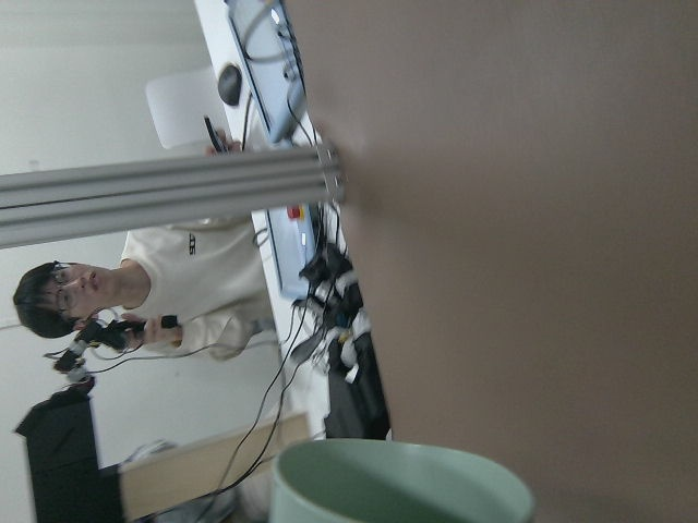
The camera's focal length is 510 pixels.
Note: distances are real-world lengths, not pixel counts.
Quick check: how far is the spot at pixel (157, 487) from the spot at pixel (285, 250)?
54.2 centimetres
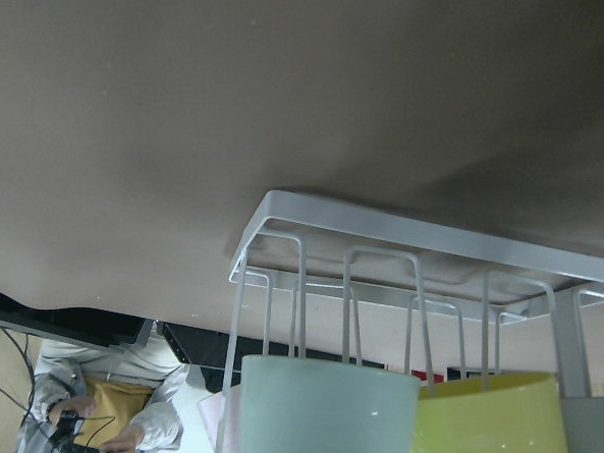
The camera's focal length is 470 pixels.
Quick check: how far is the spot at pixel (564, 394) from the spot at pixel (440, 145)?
18.7 centimetres
